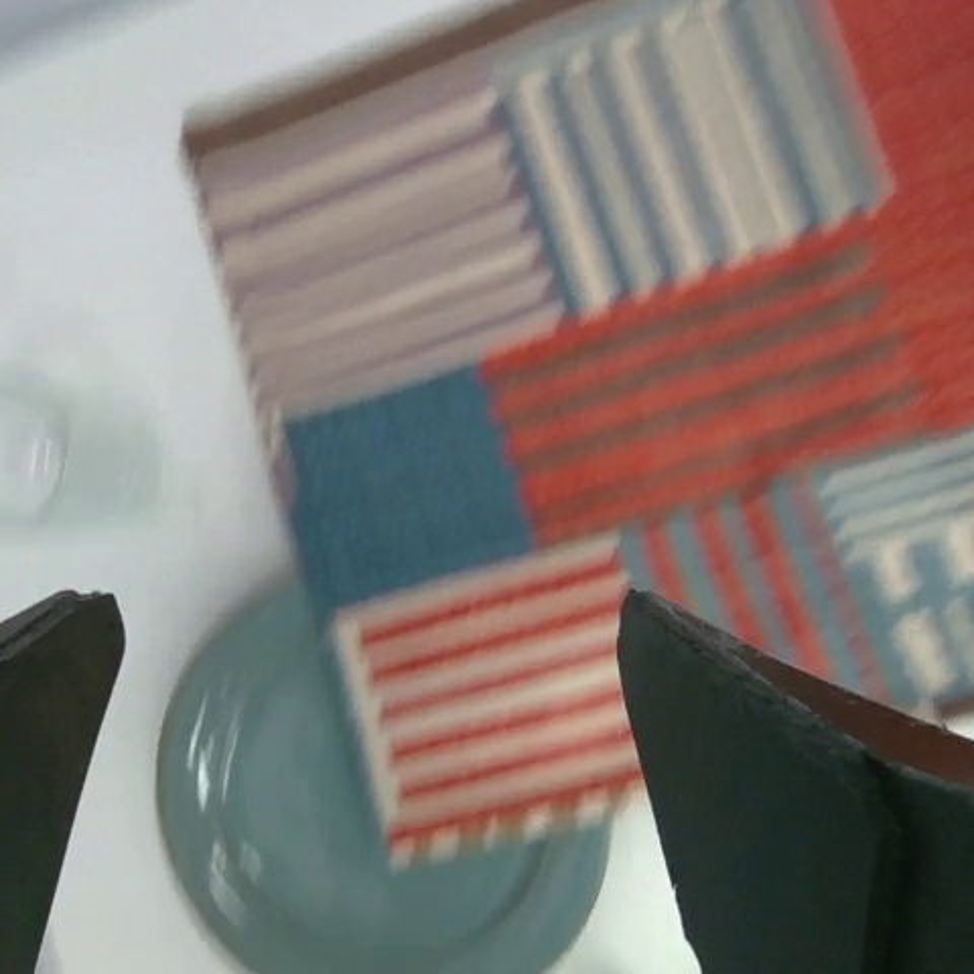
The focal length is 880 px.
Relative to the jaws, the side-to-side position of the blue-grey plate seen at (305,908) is 31 millimeters to the left.
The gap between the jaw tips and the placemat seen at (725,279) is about 333 millimeters.
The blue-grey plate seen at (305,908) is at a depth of 440 millimeters.
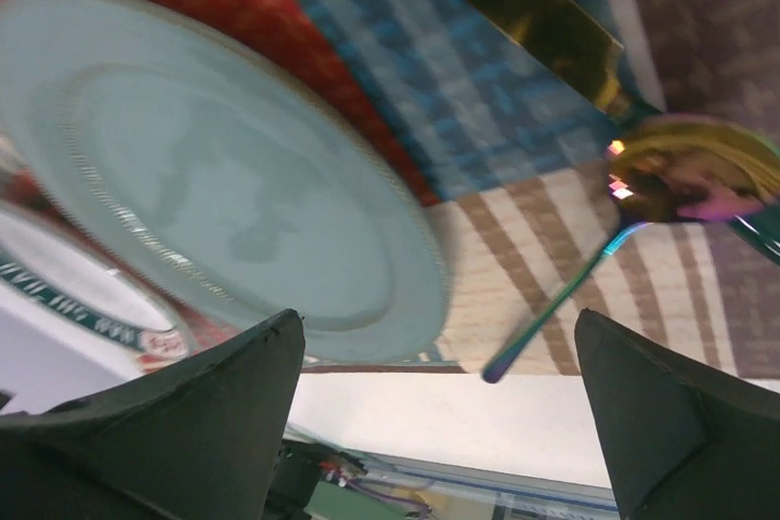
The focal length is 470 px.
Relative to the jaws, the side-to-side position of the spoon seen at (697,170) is 57 millimeters to the right.
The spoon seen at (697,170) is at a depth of 102 millimeters.
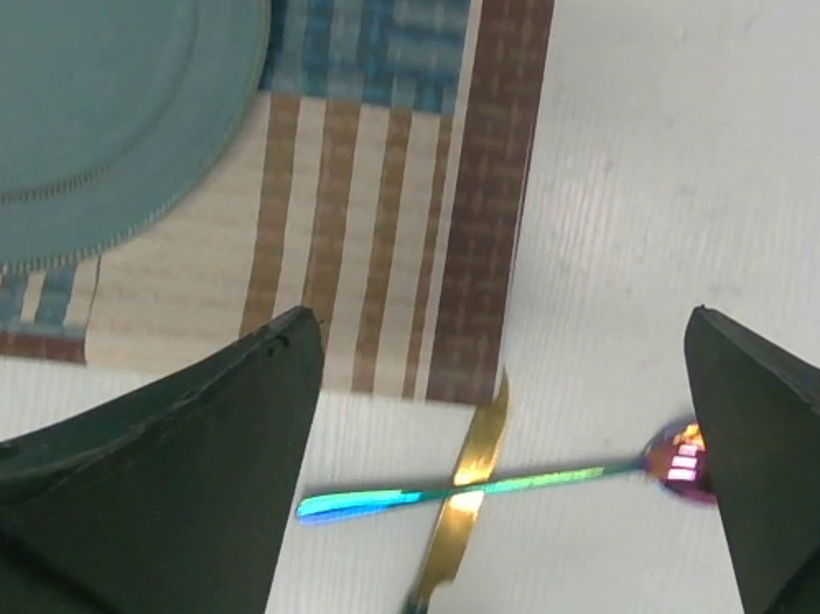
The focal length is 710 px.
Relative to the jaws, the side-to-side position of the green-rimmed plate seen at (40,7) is 179 millimeters to the left.
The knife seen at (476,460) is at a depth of 318 millimeters.
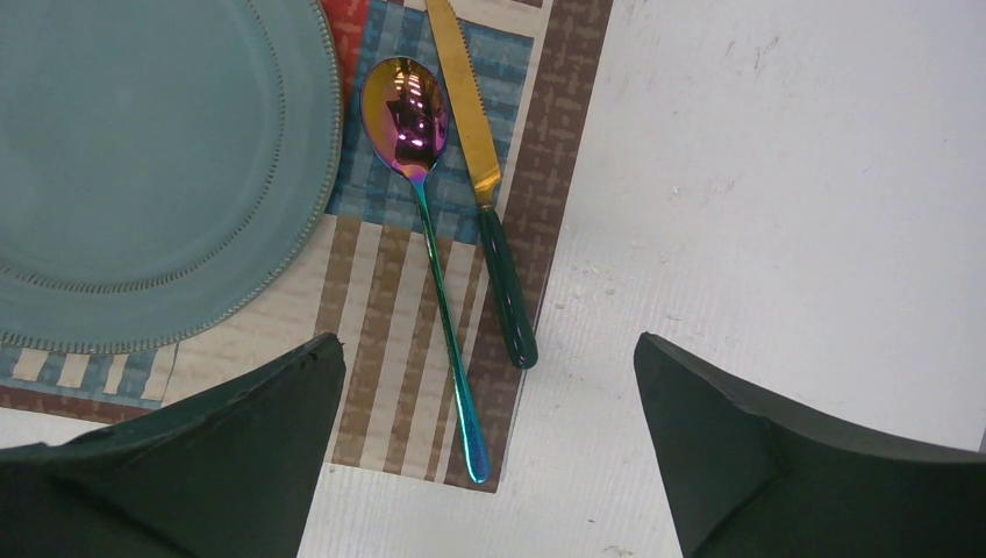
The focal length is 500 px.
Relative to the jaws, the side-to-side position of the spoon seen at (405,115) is 39 millimeters to the left.
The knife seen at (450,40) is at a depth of 245 millimeters.
